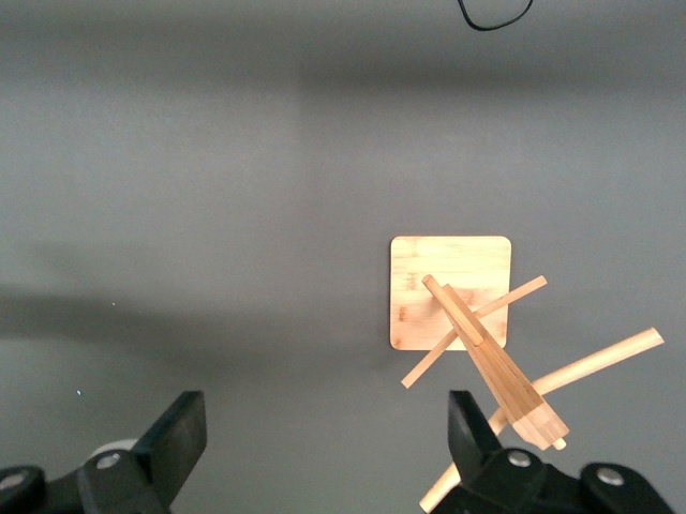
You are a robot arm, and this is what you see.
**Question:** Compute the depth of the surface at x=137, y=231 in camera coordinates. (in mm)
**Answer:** 597

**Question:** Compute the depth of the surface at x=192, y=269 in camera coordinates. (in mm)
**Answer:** 601

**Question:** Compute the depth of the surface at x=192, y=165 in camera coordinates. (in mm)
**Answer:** 580

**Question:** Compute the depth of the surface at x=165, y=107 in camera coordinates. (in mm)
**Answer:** 571

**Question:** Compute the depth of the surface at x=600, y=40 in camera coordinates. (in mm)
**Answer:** 531

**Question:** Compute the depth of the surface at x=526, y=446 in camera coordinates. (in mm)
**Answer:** 612

